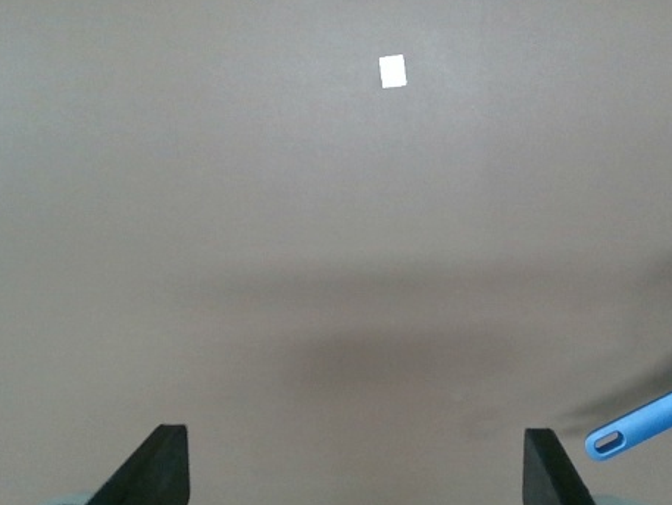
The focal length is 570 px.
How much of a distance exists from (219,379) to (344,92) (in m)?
0.33

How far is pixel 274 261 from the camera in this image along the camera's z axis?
610 mm

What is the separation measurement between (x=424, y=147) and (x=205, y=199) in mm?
233

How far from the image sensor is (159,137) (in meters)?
0.60

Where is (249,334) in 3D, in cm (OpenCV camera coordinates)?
(-9.1, 8.7, 62.7)

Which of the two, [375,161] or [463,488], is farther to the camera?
[463,488]

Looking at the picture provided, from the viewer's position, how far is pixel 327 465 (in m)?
0.64

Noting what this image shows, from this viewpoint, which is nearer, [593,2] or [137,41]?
[593,2]

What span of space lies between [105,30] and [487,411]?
56.2cm

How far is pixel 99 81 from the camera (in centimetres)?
59.8

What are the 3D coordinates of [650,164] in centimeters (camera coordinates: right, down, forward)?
(32.1, -9.0, 54.7)

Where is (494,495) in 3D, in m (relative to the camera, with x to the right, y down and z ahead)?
(0.176, 0.268, 0.627)

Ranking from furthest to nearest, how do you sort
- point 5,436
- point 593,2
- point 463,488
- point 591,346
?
point 5,436 → point 463,488 → point 591,346 → point 593,2

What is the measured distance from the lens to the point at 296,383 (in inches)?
24.81

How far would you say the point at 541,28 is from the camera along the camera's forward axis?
538mm

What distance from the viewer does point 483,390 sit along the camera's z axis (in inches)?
23.94

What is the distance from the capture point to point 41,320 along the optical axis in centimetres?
65.1

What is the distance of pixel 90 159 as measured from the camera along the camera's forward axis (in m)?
0.61

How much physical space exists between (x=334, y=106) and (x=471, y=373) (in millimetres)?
315

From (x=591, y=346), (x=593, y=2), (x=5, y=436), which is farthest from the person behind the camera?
(x=5, y=436)

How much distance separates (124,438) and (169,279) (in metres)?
0.19

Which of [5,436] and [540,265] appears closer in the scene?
[540,265]

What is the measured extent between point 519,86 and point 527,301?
0.728ft
